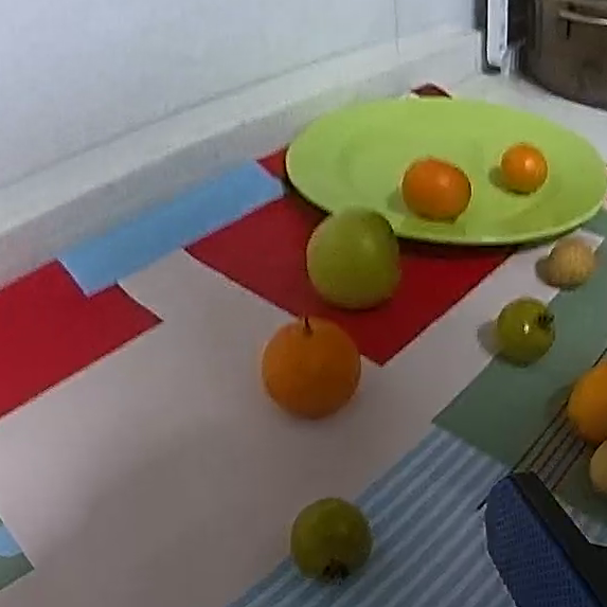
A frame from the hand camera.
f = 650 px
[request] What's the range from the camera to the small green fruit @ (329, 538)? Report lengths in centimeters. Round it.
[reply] ~20cm.
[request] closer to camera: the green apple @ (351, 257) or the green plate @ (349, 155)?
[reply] The green apple.
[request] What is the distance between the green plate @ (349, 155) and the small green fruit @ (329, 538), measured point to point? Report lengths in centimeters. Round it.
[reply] ~31cm.
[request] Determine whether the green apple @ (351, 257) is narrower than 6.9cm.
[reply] Yes.
